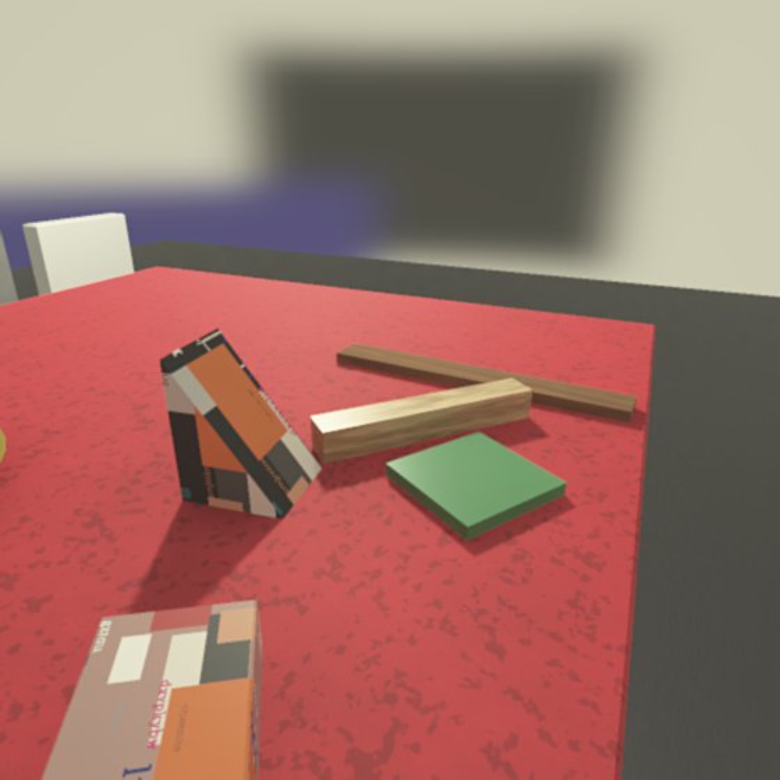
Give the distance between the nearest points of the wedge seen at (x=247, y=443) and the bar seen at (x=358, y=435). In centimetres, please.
0.4 centimeters

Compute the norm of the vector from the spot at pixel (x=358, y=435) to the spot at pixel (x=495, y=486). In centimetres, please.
8.3 centimeters

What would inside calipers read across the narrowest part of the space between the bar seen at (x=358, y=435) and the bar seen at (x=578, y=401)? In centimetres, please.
1.0 centimeters

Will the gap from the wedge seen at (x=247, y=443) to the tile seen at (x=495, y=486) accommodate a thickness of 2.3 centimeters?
Yep

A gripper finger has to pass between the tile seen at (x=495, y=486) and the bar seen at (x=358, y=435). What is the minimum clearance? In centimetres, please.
1.5 centimeters

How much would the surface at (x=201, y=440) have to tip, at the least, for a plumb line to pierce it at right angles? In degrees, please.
90 degrees

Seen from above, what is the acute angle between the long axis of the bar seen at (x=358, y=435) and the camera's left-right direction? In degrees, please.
25 degrees

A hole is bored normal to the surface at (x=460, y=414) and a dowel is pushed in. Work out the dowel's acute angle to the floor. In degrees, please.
0 degrees

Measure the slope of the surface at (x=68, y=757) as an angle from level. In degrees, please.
0 degrees

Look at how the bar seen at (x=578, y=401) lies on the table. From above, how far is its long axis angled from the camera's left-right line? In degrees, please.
28 degrees

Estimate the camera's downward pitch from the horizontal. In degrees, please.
24 degrees

